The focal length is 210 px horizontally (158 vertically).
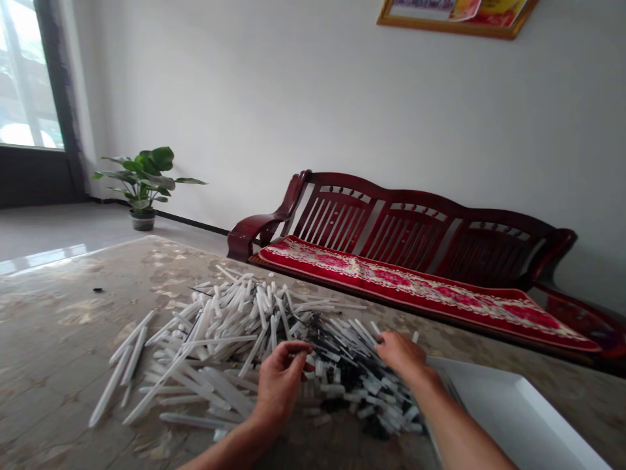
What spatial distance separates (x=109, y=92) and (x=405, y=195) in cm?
242.8

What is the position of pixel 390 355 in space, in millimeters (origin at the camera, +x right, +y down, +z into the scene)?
(141, 293, 383)

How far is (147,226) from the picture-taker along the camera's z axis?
167.6 centimetres

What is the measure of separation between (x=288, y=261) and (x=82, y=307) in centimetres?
67.8

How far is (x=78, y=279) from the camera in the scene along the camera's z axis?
1.625 feet

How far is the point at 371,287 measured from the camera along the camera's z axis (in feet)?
3.126

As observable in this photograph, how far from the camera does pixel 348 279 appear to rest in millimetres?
970

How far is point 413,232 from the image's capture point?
53.54 inches

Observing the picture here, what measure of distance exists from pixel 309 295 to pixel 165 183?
1.320 metres

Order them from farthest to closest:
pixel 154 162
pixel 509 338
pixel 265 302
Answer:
pixel 154 162, pixel 509 338, pixel 265 302

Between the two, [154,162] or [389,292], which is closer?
[389,292]

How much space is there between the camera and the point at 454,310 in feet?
3.104

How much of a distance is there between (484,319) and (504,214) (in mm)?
874

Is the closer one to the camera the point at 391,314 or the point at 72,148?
the point at 391,314

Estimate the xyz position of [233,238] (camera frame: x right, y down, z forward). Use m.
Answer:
(-0.375, 0.020, 0.962)

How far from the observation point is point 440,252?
4.451 ft

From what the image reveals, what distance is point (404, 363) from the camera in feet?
1.158

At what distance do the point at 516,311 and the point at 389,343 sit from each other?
1233mm

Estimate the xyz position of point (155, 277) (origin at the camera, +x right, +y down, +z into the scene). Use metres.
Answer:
(-0.423, 0.149, 0.553)

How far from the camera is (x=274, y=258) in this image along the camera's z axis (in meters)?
1.006

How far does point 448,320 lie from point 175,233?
2.001m

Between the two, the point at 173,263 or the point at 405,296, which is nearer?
the point at 173,263

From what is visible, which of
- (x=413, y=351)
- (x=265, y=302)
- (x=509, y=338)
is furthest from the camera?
(x=509, y=338)
